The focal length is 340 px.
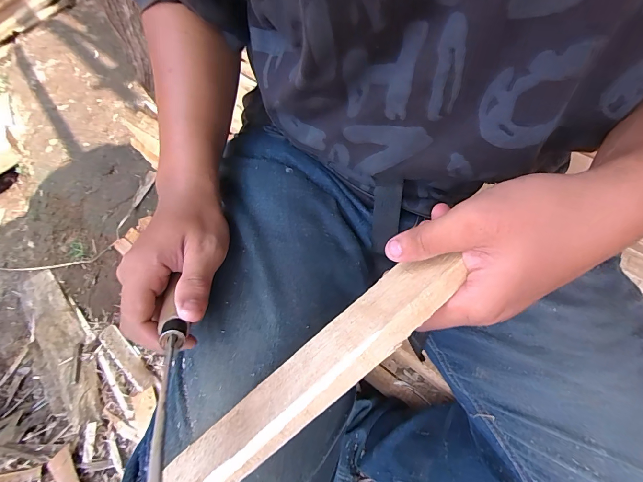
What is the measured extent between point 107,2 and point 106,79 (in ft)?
2.681

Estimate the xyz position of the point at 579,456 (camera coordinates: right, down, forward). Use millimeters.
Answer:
(188, 157, 248)

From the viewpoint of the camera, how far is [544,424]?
0.867 ft

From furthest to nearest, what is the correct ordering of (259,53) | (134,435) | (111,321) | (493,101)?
(111,321) → (134,435) → (259,53) → (493,101)

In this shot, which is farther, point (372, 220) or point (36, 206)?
point (36, 206)

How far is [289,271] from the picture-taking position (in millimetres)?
267

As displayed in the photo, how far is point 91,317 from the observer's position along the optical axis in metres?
1.009

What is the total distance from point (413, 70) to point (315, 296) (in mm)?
172

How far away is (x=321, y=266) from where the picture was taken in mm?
285

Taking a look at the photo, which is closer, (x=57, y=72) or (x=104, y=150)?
(x=104, y=150)

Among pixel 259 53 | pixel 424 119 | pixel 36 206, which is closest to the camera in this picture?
pixel 424 119

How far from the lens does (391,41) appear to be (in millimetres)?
199

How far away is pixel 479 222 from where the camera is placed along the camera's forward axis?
0.167 metres

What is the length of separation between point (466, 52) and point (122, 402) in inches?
41.27

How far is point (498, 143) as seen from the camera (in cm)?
20.9

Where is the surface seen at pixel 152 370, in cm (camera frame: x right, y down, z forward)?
(-44.9, 34.5, 90.5)

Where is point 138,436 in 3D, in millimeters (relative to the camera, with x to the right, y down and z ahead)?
(-442, 471, 820)

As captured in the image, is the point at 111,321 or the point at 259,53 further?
the point at 111,321

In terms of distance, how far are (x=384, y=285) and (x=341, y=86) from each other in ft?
0.462

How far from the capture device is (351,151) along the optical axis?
26.4cm

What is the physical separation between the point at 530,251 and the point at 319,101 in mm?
169

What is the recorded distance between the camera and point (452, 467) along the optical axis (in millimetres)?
349

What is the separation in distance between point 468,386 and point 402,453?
0.162 m
